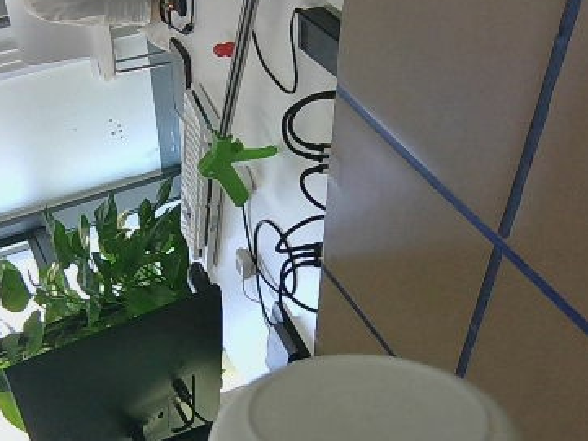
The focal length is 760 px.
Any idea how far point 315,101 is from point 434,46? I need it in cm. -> approximately 32.7 centimetres
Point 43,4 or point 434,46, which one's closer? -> point 434,46
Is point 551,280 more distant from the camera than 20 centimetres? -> yes
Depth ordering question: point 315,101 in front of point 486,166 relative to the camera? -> no
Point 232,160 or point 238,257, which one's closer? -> point 232,160
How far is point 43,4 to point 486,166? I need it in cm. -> approximately 121.5 centimetres
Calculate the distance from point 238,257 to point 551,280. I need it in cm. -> approximately 87.3 centimetres
